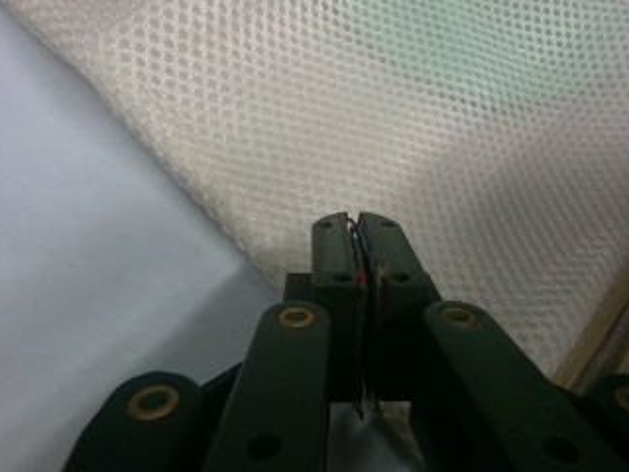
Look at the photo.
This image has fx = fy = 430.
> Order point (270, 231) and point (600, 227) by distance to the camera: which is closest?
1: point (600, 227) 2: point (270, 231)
2
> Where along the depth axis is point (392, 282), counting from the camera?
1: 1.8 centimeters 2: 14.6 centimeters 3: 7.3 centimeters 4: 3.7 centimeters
3
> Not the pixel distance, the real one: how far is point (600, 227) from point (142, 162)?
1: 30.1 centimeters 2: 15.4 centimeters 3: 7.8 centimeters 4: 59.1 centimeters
2
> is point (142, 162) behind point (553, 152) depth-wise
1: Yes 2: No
2
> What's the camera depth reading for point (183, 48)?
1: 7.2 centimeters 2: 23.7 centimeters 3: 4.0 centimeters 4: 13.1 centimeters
4
